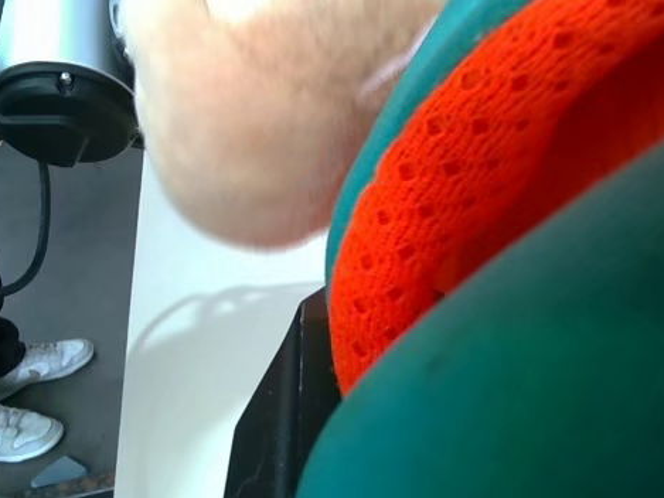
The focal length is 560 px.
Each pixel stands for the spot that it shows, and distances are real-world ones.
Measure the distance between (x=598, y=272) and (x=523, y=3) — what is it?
0.027 metres

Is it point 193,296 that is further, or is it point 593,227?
point 193,296

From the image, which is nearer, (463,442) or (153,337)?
(463,442)

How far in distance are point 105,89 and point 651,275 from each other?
23.9cm

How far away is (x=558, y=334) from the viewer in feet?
0.179

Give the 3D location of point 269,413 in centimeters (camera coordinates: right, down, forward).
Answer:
(-0.8, 2.0, 6.7)

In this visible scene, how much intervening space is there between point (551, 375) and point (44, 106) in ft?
0.809

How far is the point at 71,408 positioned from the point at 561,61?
1105mm

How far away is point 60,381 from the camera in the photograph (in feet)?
3.359

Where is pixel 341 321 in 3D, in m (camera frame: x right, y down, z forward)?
(0.001, 0.009, 0.066)

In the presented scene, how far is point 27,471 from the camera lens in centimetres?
94.6

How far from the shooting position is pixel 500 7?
5.4cm

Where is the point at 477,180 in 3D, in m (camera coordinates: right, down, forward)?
(0.016, -0.008, 0.061)

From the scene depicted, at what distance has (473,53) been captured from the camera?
55mm

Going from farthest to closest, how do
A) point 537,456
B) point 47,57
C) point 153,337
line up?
point 153,337 → point 47,57 → point 537,456

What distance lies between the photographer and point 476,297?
0.188 feet

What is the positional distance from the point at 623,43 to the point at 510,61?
12 millimetres

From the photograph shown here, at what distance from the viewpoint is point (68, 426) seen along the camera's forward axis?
0.977 m

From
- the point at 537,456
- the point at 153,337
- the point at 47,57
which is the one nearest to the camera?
the point at 537,456

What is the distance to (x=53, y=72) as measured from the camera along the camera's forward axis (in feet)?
0.763

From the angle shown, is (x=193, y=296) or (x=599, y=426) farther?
(x=193, y=296)

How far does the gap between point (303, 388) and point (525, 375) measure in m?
0.026

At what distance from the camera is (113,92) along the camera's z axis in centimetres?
24.4
